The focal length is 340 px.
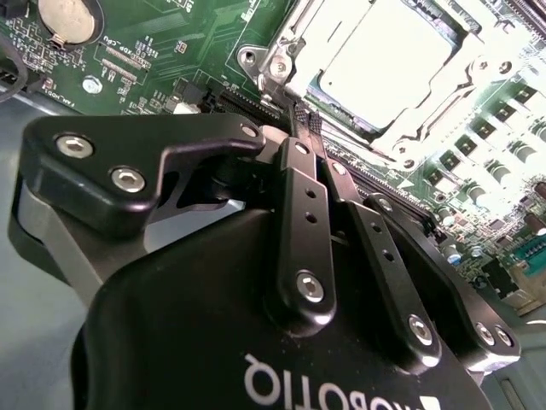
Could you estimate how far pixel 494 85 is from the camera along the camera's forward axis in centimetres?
14.8

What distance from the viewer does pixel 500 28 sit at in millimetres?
133

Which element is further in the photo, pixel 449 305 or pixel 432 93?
pixel 432 93

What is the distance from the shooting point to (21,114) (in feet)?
0.456

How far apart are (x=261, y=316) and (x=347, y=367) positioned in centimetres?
2.0

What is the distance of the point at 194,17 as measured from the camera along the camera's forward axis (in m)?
0.132

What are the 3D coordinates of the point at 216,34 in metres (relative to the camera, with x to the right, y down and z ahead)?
(-0.022, -0.068, 0.136)

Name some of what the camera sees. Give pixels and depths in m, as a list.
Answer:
- cpu cover (449,96): 0.146 m
- silvery cpu (387,55): 0.134 m
- thin metal lever (276,45): 0.134 m

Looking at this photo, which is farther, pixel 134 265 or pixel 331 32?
pixel 331 32

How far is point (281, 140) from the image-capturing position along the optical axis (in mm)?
137

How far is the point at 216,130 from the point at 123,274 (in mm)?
59

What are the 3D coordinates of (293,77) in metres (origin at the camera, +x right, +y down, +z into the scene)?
(0.009, -0.052, 0.138)

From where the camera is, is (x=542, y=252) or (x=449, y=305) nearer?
(x=449, y=305)

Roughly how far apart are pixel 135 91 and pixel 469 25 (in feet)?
0.463

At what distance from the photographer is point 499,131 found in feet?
0.510

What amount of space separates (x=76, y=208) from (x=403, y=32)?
0.127 m

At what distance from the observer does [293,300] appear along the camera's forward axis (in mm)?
66

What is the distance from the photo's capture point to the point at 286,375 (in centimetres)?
6.1
